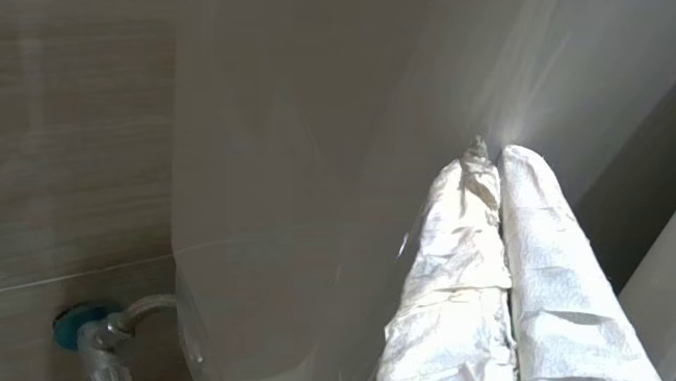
depth of point (112, 254) (cm) = 52.2
range to point (31, 257) (cm) = 49.2
point (136, 301) vs point (140, 108) nearer = point (140, 108)
measured depth of point (73, 208) (cm) = 47.7
point-to-point distance point (5, 327)–point (128, 209) (cm) = 13.3
point (128, 209) z-depth (cm) = 49.9
